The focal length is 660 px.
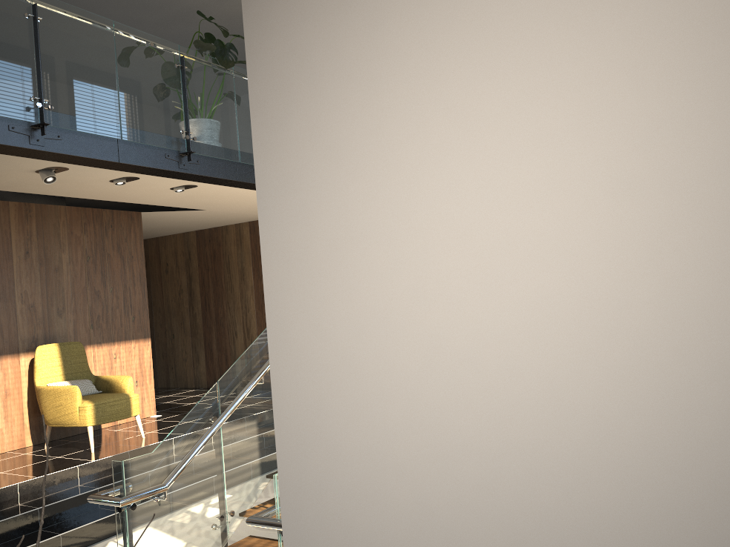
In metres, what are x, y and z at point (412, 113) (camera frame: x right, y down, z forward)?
(0.04, -0.14, 0.56)

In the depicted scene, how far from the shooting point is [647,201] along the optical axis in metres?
0.47

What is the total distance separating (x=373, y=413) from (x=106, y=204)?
10020mm

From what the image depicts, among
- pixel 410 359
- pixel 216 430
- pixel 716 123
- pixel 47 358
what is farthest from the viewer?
pixel 47 358

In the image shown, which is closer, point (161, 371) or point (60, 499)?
point (60, 499)

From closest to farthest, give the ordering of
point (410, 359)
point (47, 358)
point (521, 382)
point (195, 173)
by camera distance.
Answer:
point (521, 382) < point (410, 359) < point (195, 173) < point (47, 358)

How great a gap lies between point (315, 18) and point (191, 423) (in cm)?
376

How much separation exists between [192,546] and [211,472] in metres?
0.44

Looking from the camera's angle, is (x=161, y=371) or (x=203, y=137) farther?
(x=161, y=371)

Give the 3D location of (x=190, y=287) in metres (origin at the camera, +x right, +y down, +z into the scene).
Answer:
(-3.00, 0.24, 11.33)

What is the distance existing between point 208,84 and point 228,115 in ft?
1.26

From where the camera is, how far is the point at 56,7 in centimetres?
531

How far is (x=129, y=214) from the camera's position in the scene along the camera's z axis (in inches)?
337

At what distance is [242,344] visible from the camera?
10715 millimetres

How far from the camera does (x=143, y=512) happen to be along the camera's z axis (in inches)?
145

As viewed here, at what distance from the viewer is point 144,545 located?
3.68 meters

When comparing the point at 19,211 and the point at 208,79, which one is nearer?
the point at 208,79

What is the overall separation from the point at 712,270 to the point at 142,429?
291 inches

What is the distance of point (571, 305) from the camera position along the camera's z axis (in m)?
0.50

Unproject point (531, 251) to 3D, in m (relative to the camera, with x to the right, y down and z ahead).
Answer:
(0.13, -0.02, 0.51)

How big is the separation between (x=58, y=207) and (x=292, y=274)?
7.95m

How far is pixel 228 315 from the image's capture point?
10.9 metres

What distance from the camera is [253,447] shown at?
4.49m
